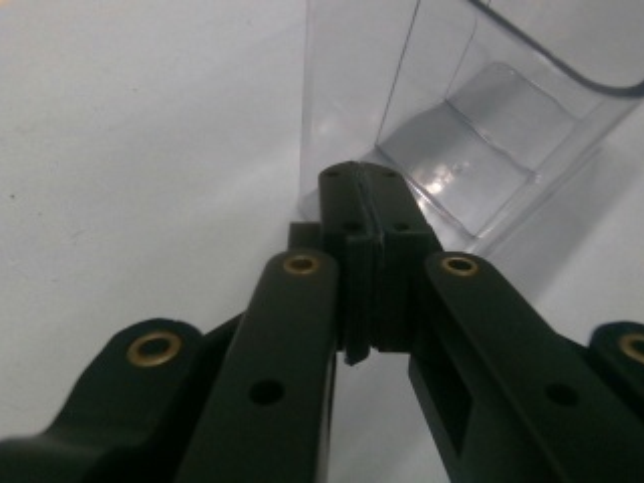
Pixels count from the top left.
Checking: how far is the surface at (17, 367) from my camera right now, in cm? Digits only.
12.8

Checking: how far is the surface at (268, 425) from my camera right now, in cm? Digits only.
5.0

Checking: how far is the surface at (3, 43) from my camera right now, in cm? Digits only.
18.3

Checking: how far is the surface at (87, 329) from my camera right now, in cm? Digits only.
13.4

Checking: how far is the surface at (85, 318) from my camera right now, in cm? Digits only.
13.6

